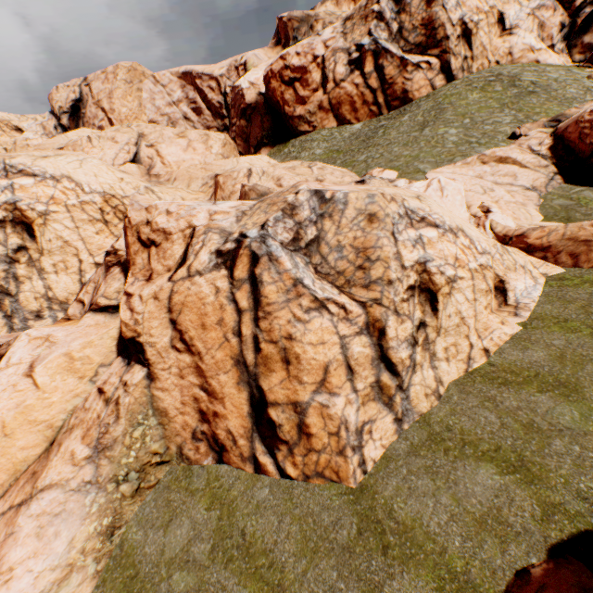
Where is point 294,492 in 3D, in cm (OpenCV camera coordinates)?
(-7, 601, 909)

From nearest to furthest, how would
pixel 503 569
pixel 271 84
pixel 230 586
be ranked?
pixel 503 569 → pixel 230 586 → pixel 271 84

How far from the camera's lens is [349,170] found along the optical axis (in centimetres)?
3062

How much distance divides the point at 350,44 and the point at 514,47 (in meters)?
24.2

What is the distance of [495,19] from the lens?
40438mm

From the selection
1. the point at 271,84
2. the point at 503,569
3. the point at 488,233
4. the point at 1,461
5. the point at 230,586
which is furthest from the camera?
the point at 271,84

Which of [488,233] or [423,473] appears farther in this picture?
[488,233]

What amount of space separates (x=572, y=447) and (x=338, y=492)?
6.20m

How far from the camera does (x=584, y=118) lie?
1912cm

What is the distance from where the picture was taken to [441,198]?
1608cm

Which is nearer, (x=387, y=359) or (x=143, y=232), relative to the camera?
(x=387, y=359)

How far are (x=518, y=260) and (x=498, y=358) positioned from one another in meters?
5.20

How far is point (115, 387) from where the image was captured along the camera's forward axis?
11.1 metres

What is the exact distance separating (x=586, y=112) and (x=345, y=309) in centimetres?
2339

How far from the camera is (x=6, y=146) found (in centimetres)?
7106

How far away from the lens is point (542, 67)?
38531 mm

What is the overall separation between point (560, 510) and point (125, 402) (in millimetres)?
12650

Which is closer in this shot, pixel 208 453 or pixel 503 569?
pixel 503 569

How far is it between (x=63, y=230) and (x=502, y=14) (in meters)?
62.2

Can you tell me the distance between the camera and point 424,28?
38562 mm

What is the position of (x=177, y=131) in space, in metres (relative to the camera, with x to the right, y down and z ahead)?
(-15.66, -21.75, 39.00)

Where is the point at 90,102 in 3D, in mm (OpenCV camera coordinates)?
(-48237, -45419, 69375)

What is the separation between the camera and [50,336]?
13.4m
